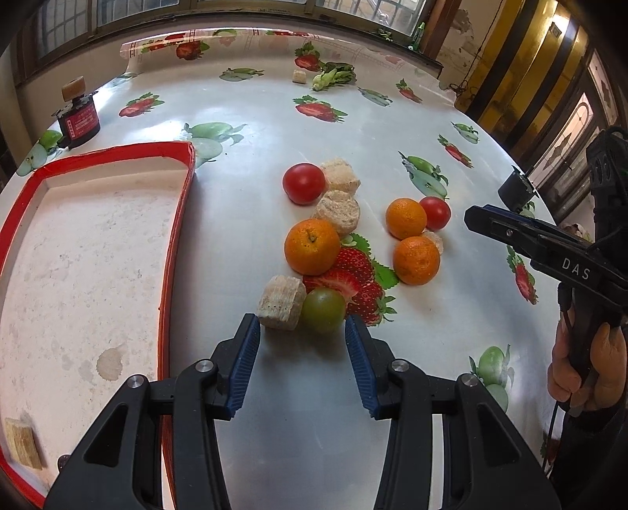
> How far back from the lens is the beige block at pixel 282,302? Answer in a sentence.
I'd say 4.9 in.
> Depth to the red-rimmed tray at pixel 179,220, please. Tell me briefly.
Roughly 5.3 in from the viewpoint.
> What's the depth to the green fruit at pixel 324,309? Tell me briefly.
About 5.1 in.
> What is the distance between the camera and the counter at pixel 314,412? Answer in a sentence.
It's 4.6 in away.
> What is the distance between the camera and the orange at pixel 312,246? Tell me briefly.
Approximately 5.6 in.
